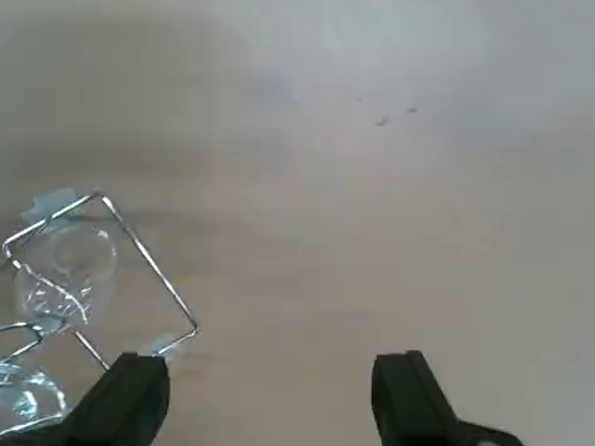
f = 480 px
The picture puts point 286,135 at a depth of 0.503 m.
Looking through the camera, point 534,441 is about 0.740 m away.
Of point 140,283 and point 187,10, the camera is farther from point 140,283.
